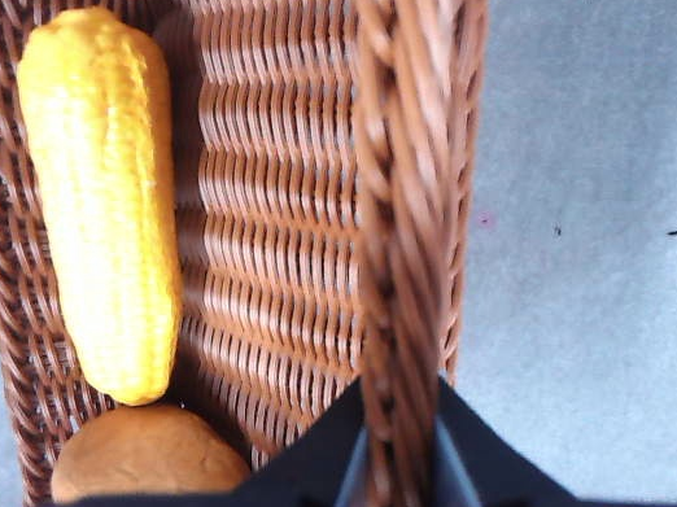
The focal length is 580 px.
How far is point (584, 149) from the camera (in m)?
0.295
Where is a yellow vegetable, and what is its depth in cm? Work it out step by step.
Pixel: (94, 95)
Opposite edges: (83, 10), (133, 404)
Size in the image = √((133 − 83)² + (404 − 10)²) = 397 px
Physical size ≈ 13.7 cm
Depth = focal length × physical size ÷ size in the image = 580 × 13.7 ÷ 397 = 20.0 cm
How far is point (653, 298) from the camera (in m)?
0.298
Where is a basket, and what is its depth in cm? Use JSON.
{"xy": [282, 49], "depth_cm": 18.2}
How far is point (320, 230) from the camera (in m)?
0.182
